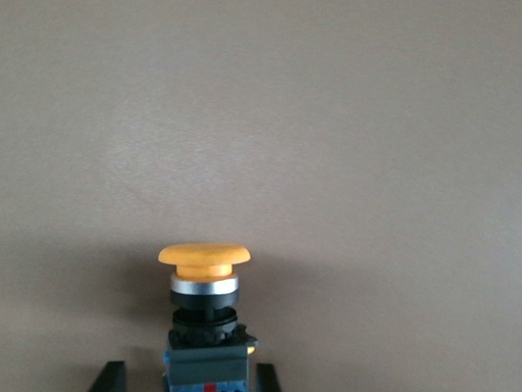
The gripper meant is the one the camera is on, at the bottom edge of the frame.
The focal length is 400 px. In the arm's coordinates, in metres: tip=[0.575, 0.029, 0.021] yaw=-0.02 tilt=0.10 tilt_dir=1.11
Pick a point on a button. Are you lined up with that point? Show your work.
Button: at (204, 337)
Going straight down, the gripper lands at: (192, 385)
Error right in the picture ~ 0.005 m
Error up in the picture ~ 0.020 m
Picture right, in the arm's axes = (cos(yaw), sin(yaw)) = (cos(-0.02), sin(-0.02)) = (1.000, -0.020)
Picture up, in the arm's axes = (-sin(yaw), cos(yaw)) = (0.020, 1.000)
Move = error right * picture right + error up * picture up = 0.005 * (1.000, -0.020) + 0.020 * (0.020, 1.000) = (0.005, 0.020) m
New position = tip + move = (0.575, 0.029) + (0.005, 0.020) = (0.580, 0.049) m
Distance to move = sqrt(0.005**2 + 0.020**2) = 0.021 m
Lined up (within 0.02 m)? 0.021 >= 0.02, so no
